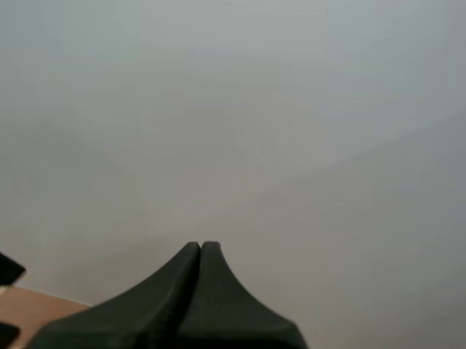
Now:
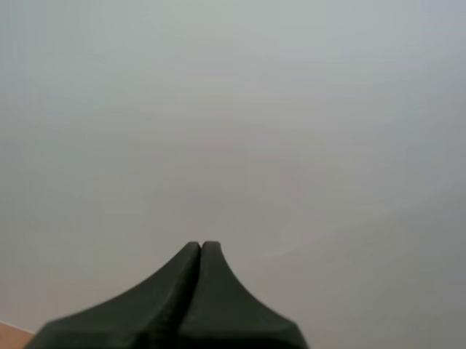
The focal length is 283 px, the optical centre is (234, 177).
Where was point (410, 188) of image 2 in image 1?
[369, 122]
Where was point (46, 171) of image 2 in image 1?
out of view
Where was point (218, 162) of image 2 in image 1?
[171, 91]
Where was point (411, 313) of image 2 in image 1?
[359, 243]
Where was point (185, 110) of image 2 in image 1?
[129, 26]
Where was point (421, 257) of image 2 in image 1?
[374, 191]
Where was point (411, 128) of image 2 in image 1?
[377, 55]
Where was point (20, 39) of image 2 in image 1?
out of view
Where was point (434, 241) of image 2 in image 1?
[387, 175]
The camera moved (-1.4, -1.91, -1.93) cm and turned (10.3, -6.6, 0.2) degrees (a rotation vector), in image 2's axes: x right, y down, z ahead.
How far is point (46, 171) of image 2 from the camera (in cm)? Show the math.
Match in image 1: out of view, so can't triangulate
Estimated depth ≈ 44.0 cm
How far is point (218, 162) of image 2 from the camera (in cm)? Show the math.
Match in image 1: (171, 91)
Lens distortion: small
With the camera's turn undone = (171, 91) rotated by (-10.3, 6.6, -0.2) degrees = (206, 145)
Shift in y = 145 - 162 = -17 px
Pixels from centre = 145 - 177 = -32 px
Depth = (focal length · move down - pixels from centre · move ahead) / shift = (283 · (-1.91) - (-32) · (-1.93)) / (-17) = (-540.53 - 61.76) / (-17) = -602.29 / (-17) = 35.4 cm
